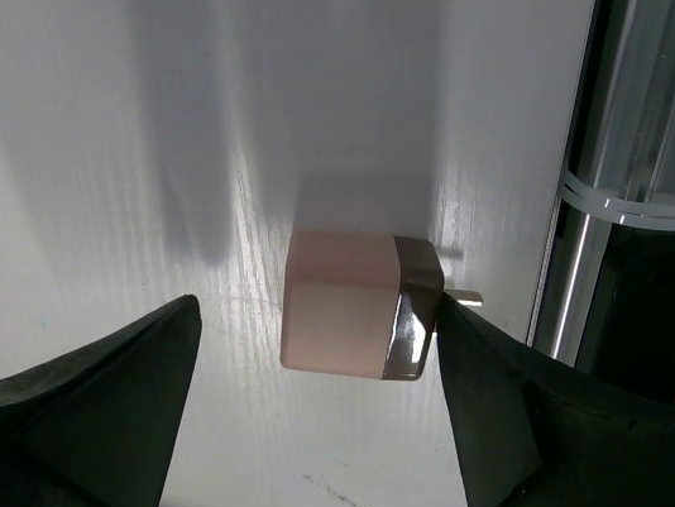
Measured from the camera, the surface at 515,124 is 5.7 inches away.
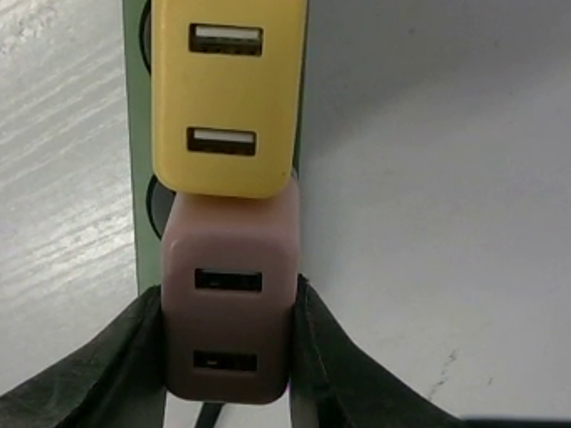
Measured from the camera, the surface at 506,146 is 7.9 inches away.
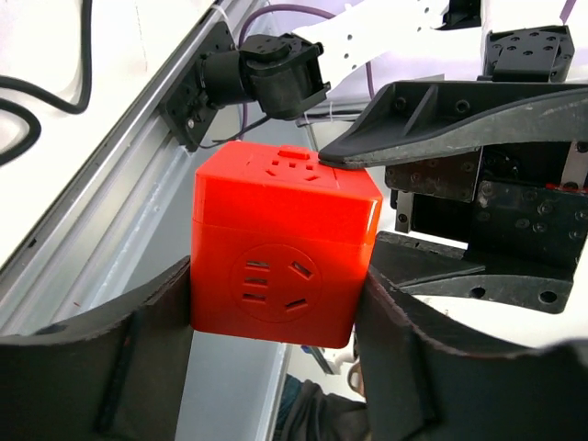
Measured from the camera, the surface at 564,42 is 10.6 inches away.
